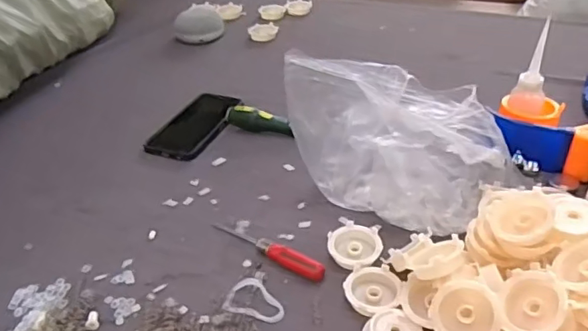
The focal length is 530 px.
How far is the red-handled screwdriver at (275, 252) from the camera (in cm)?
54.8
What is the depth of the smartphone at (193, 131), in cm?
75.3
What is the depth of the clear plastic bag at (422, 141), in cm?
58.1
